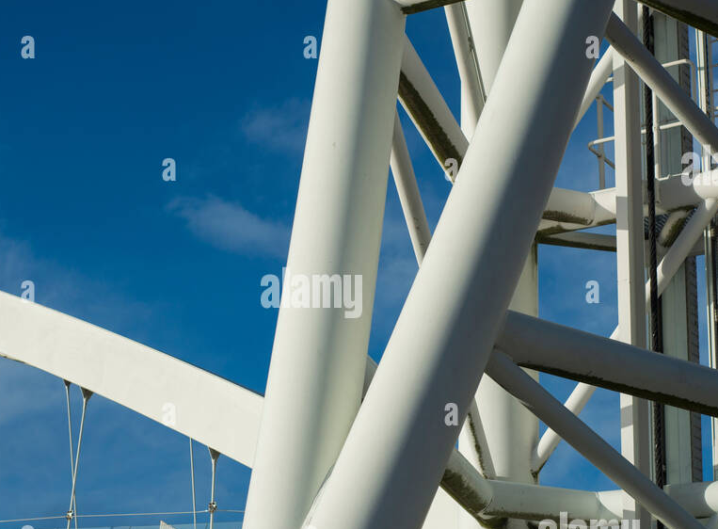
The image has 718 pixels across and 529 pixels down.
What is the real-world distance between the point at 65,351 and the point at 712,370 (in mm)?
13216

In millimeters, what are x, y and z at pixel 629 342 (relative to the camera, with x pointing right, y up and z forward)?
(2247, -649, 10805)

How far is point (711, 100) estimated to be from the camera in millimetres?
15276

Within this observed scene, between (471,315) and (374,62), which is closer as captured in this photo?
(471,315)

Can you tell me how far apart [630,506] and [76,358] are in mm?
10514

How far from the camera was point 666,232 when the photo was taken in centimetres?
1413

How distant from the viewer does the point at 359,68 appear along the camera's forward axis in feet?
25.2

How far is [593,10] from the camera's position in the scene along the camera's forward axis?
6.68m

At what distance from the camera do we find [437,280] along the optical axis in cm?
629

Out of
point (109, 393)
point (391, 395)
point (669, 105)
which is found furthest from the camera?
point (109, 393)

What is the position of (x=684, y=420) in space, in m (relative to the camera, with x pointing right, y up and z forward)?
(3.48, -1.67, 13.87)

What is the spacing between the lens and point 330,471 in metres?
6.97

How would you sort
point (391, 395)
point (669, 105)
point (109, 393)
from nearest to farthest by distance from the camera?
point (391, 395)
point (669, 105)
point (109, 393)

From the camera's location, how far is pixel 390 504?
6.10 m

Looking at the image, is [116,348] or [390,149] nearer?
[390,149]

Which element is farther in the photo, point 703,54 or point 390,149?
point 703,54

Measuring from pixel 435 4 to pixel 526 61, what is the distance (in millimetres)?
1537

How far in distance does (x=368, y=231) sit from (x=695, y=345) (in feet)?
24.9

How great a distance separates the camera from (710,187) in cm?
1226

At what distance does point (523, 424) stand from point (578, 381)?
3.38m

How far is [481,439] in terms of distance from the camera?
999 centimetres

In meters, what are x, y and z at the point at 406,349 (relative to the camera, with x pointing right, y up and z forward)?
(0.23, -0.41, 6.22)

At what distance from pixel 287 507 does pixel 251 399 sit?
417 inches
